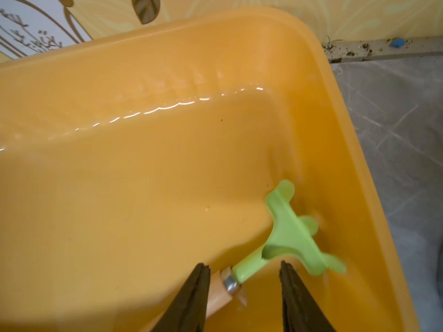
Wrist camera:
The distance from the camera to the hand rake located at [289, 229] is 0.157 m.
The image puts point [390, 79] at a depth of 0.184 m.
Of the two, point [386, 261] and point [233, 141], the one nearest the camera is point [386, 261].
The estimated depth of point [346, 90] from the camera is 0.189 m.
